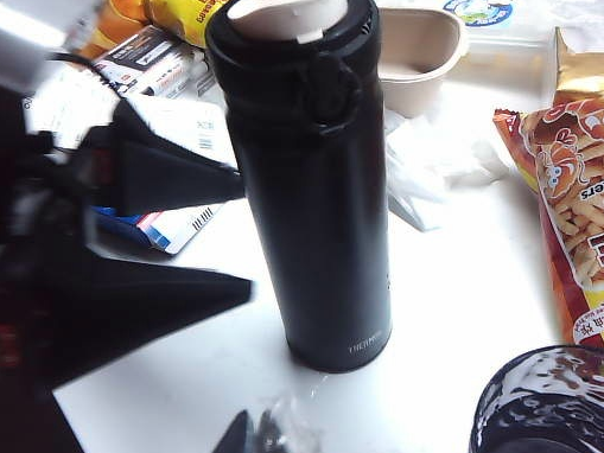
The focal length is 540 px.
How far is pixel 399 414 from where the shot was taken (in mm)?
293

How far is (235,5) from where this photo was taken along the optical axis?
0.18 metres

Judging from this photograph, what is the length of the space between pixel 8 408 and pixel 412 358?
24.2 cm

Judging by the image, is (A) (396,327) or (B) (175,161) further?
(A) (396,327)

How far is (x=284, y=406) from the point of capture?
1.001 feet

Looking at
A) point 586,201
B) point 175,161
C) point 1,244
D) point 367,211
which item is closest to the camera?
point 1,244

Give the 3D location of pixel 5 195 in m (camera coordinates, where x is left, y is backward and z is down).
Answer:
(0.110, -0.202, -0.012)

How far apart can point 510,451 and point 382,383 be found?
7.4 centimetres

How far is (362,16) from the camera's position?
173 mm

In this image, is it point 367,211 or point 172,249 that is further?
point 172,249

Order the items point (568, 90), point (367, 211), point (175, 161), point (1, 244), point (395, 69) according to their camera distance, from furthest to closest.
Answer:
point (395, 69) > point (568, 90) > point (175, 161) > point (367, 211) > point (1, 244)

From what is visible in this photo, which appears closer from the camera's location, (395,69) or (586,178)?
(586,178)

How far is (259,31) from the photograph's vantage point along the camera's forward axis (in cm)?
17.0

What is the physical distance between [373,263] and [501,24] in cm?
32.8

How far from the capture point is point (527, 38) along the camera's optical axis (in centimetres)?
45.2

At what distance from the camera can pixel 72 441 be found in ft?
1.02

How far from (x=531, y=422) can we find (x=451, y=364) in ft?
0.22

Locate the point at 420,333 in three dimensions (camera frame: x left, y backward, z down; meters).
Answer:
(-0.071, -0.324, 0.064)

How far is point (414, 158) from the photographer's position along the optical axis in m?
0.39

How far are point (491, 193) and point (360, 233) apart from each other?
19.5 centimetres

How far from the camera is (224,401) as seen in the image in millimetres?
312

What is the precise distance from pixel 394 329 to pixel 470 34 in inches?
11.36

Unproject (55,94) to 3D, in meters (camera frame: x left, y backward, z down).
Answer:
(0.200, -0.437, -0.107)
